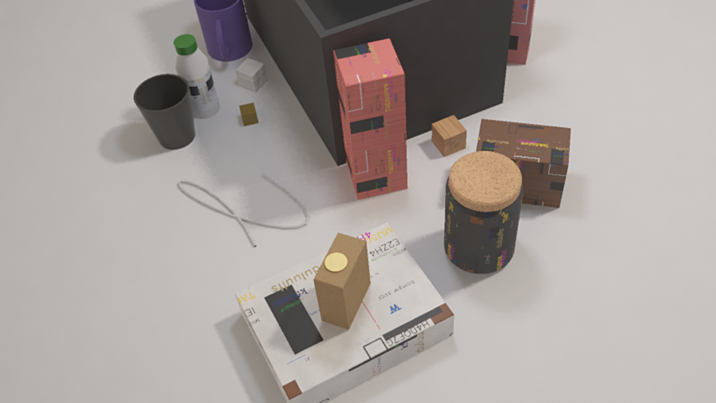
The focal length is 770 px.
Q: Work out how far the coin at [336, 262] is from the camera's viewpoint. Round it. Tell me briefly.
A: Looks like 79cm.
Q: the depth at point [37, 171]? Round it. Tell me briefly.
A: 108cm from the camera.
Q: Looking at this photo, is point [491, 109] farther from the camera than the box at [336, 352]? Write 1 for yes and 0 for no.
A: 1
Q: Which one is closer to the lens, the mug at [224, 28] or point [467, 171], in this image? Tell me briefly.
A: Closer: point [467, 171]
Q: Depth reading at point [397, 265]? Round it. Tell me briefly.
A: It's 89cm away.
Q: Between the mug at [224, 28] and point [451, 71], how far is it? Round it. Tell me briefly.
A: Somewhere around 37cm.
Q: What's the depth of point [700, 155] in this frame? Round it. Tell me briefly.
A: Estimated at 102cm.
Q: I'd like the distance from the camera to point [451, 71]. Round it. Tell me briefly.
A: Close to 101cm.
